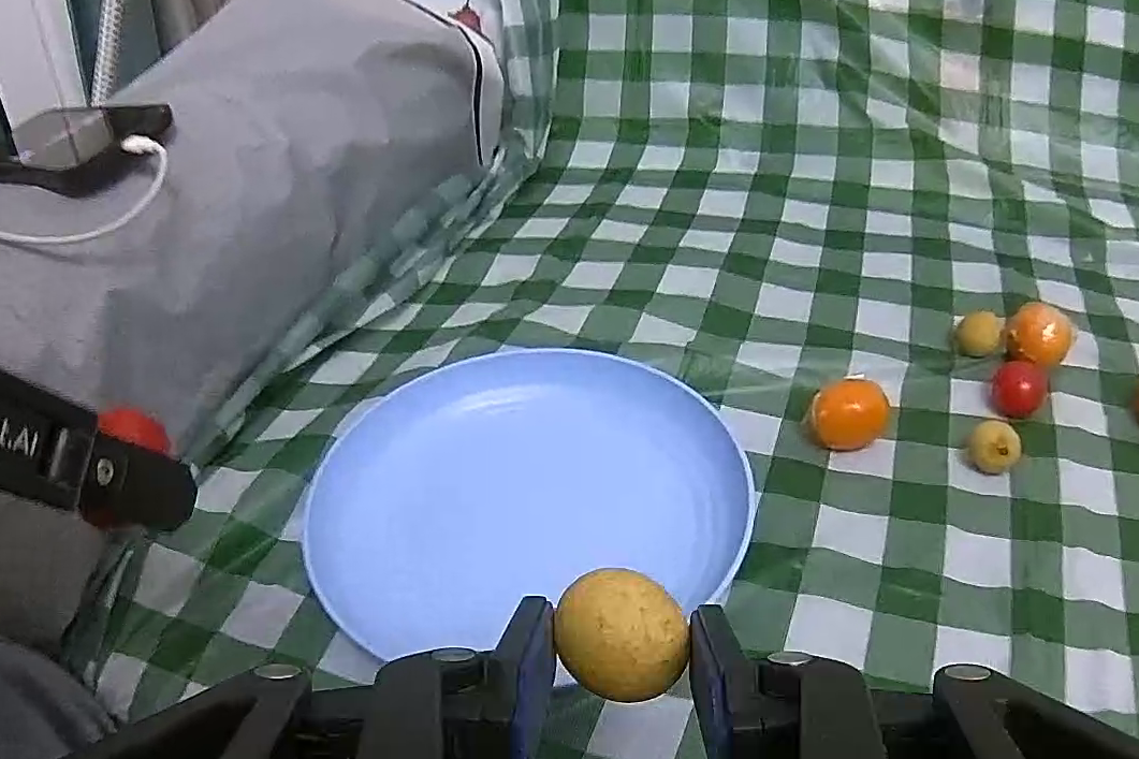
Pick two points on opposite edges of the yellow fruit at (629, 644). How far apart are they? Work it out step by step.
Physical size ≈ 2.5 cm
Edge pixels: (571, 585), (670, 685)
Size in the image = √((670 - 571)² + (685 - 585)²) = 141 px
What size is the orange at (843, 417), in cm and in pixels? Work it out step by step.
Physical size ≈ 4.2 cm
Edge pixels: (812, 433), (886, 396)
Size in the image = √((886 - 812)² + (433 - 396)²) = 83 px
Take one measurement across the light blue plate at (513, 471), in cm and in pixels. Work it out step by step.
Physical size ≈ 19.8 cm
Edge pixels: (303, 535), (744, 454)
Size in the image = √((744 - 303)² + (535 - 454)²) = 448 px
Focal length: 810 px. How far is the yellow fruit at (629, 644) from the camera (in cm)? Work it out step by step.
Depth = focal length × physical size / size in the image = 810 × 2.5 / 141 = 14.4 cm
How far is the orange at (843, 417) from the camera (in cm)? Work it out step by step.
Depth = focal length × physical size / size in the image = 810 × 4.2 / 83 = 41.0 cm
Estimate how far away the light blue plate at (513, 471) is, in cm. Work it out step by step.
Depth = focal length × physical size / size in the image = 810 × 19.8 / 448 = 35.8 cm
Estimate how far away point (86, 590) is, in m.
0.318
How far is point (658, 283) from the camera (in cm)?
48.7
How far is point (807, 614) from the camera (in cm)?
31.4
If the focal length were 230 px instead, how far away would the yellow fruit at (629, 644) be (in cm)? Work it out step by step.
Depth = focal length × physical size / size in the image = 230 × 2.5 / 141 = 4.1 cm
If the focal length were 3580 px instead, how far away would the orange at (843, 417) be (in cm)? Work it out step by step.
Depth = focal length × physical size / size in the image = 3580 × 4.2 / 83 = 181.2 cm
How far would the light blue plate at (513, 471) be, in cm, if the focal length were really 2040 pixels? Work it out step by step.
Depth = focal length × physical size / size in the image = 2040 × 19.8 / 448 = 90.2 cm
